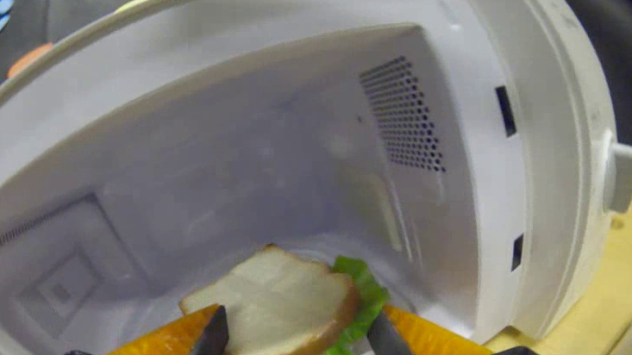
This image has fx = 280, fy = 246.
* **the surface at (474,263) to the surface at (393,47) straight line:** 5 inches.
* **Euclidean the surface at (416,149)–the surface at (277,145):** 8 inches.
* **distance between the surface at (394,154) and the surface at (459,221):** 2 inches.
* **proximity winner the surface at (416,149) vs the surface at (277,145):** The surface at (416,149).
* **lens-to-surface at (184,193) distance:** 11 inches.
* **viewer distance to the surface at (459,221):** 5 inches.
